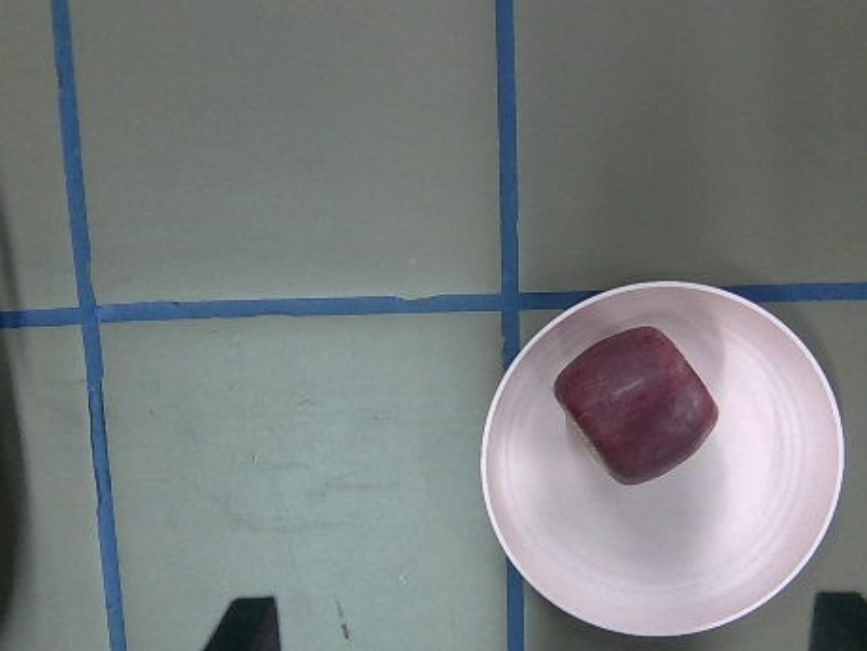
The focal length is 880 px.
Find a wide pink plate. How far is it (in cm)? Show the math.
Pixel: (675, 553)
Endpoints: (483, 459), (843, 459)
Size in the image = 843 - 483 = 360 px
Real size: about 19.4 cm
Depth = focal length * real size / size in the image = 880 * 19.4 / 360 = 47.4 cm
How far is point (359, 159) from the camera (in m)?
0.481
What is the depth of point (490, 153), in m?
0.479
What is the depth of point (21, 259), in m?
0.491
